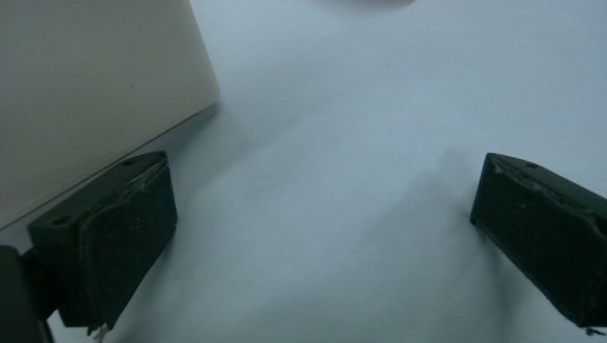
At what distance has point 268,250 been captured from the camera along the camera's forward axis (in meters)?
0.091

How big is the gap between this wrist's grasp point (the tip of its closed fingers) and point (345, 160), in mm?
11

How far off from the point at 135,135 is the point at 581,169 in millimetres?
148

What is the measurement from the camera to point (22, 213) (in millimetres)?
86

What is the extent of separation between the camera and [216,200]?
0.097 m

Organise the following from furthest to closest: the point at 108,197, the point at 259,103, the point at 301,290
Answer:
the point at 259,103
the point at 301,290
the point at 108,197

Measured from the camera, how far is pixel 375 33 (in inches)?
5.06

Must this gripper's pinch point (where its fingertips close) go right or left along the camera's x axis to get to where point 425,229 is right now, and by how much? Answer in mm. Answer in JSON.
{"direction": "right", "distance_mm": 28}

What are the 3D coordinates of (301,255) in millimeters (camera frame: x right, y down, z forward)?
(-1, 24, 91)

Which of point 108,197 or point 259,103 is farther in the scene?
point 259,103

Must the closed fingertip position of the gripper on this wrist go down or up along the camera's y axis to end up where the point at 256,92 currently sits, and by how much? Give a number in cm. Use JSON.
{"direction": "up", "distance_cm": 3.1}

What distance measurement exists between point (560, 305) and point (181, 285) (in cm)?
8.9

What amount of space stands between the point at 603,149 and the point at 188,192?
0.470ft

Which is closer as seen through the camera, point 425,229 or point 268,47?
point 425,229

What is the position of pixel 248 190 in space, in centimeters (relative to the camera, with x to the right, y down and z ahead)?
(-1.7, 0.6, 9.8)

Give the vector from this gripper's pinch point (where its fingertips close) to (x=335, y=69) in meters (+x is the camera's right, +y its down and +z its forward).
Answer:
(0.002, -0.041, 0.008)

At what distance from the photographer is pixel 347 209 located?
9.7 centimetres

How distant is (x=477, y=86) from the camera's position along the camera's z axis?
11.8 centimetres

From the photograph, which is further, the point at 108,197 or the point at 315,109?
the point at 315,109

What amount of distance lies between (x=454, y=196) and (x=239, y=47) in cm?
9.6

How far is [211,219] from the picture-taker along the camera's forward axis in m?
0.093

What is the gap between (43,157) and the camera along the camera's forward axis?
3.19 inches

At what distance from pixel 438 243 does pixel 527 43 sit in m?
0.100

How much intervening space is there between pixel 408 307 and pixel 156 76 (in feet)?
0.311

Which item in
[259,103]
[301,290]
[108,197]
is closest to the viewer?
[108,197]

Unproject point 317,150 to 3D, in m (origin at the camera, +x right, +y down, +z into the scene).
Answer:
(0.004, -0.007, 0.105)

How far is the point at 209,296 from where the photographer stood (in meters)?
0.085
